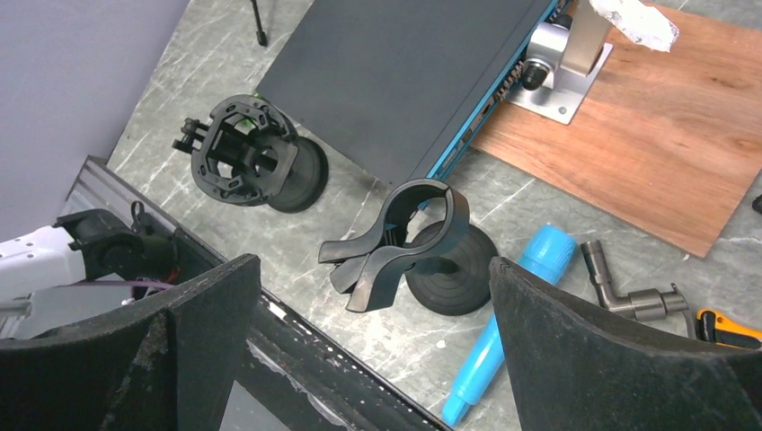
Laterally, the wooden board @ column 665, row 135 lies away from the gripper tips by 11 inches to the right.
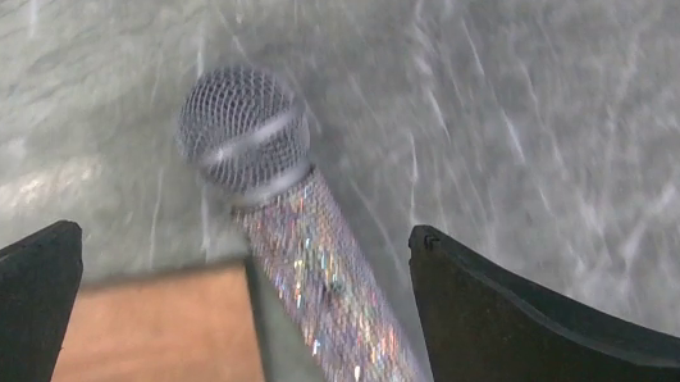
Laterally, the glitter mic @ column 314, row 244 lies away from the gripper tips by 1 inch to the right.
